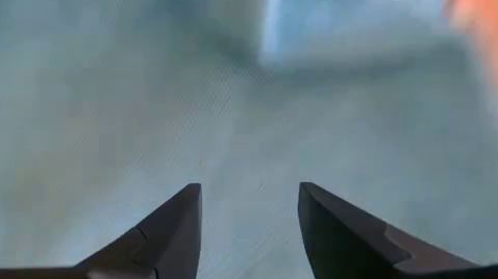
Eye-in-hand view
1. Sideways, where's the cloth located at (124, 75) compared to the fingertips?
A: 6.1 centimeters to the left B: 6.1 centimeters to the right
A
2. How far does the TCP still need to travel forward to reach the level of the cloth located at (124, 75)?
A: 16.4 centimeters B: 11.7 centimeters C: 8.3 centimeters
C
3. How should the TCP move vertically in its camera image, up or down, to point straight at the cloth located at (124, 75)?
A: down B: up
B
